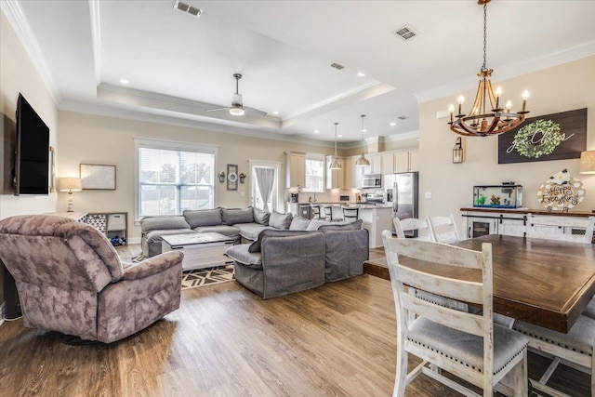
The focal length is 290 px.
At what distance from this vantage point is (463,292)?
1155 millimetres

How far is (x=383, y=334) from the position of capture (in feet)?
8.15

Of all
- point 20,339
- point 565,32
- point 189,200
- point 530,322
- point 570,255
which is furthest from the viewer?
point 189,200

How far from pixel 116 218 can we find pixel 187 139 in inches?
96.5

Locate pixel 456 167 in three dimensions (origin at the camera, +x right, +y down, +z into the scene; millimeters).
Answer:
(2678, -518, 4891)

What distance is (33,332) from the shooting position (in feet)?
8.04

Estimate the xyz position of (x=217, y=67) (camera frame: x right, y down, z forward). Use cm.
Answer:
(-132, -215, 475)

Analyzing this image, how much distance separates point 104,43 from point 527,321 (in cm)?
525

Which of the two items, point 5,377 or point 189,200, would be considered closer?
point 5,377

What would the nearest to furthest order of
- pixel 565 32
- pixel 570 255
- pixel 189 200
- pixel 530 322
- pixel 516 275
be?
1. pixel 530 322
2. pixel 516 275
3. pixel 570 255
4. pixel 565 32
5. pixel 189 200

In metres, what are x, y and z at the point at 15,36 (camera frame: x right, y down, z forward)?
(-2.98, -1.71, 3.05)

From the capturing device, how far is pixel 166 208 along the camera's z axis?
7184 millimetres

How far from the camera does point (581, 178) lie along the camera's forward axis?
3.66 metres

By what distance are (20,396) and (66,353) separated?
47 cm

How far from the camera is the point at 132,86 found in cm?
578

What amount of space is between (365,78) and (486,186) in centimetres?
270

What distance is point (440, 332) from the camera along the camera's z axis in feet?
4.77

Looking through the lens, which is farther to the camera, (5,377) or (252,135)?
(252,135)

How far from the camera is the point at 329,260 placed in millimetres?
3842

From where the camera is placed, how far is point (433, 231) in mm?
2488

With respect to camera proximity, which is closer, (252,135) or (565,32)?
(565,32)

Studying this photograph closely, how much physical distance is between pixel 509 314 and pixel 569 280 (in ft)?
1.60

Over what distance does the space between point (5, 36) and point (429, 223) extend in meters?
4.30
